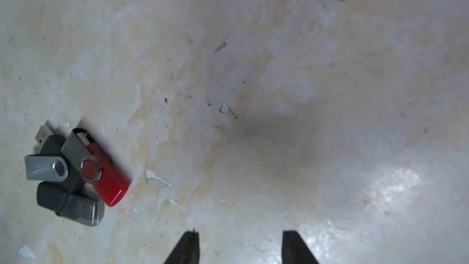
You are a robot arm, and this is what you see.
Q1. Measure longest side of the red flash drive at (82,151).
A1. 54 mm

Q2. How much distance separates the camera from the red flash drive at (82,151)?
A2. 152 mm

